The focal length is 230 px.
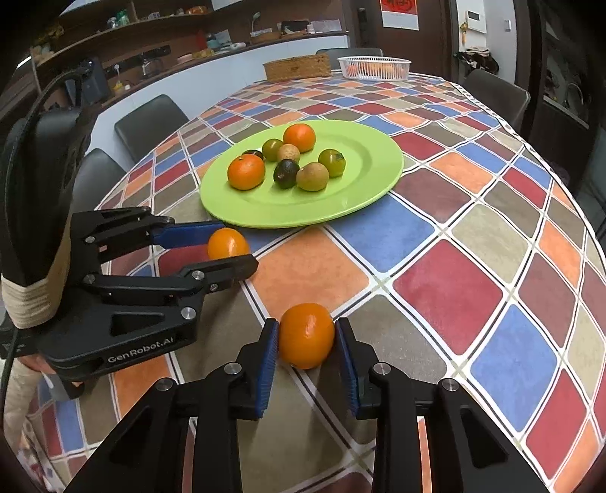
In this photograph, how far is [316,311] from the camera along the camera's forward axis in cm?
11.6

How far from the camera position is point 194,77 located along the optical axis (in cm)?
99.6

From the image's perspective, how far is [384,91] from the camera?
0.453m

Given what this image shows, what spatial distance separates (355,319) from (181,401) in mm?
106

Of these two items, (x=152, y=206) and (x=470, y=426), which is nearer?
(x=470, y=426)

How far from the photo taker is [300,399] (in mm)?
114

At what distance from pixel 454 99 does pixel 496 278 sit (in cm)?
58.7

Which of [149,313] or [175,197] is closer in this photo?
[149,313]

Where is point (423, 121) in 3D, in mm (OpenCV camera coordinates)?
(200, -239, 311)

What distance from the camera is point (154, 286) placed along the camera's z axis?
95 mm

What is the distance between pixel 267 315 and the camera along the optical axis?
5.84 inches

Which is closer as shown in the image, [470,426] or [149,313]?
[470,426]

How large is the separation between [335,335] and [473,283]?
108 mm

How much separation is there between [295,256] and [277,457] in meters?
0.137

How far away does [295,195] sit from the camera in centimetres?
21.2

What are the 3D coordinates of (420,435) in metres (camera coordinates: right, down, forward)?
(0.061, 0.093, 0.088)

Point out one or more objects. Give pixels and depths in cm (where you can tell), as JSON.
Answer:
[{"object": "green plate", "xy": [360, 183], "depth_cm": 19.7}, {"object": "wicker box", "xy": [297, 66], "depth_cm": 66.1}, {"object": "white wire basket", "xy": [373, 67]}]

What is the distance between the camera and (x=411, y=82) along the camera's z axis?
1.799 feet
